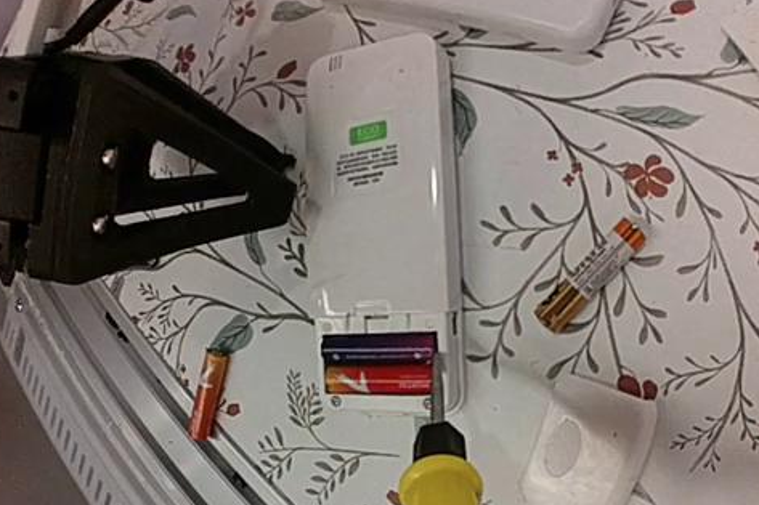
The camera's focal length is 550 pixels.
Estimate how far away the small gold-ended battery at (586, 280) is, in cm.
17.4
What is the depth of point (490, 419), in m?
0.186
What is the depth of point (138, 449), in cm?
26.0
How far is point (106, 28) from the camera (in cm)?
29.6
